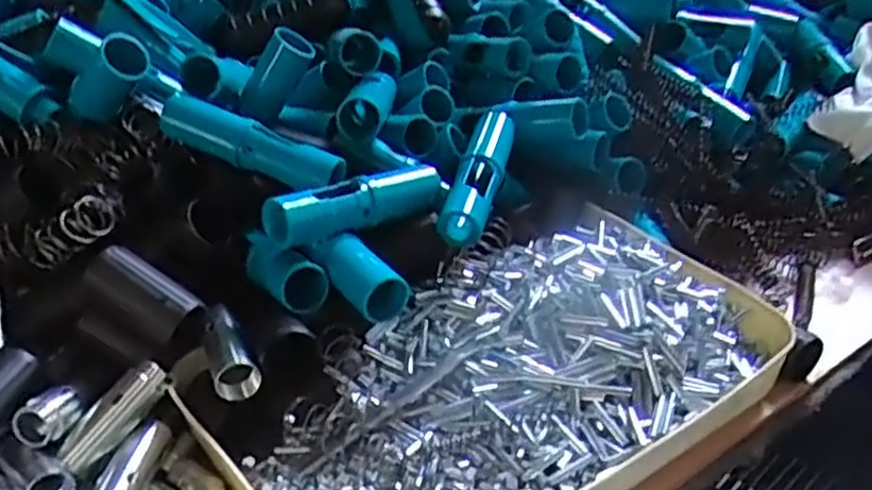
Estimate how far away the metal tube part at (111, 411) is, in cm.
43.3
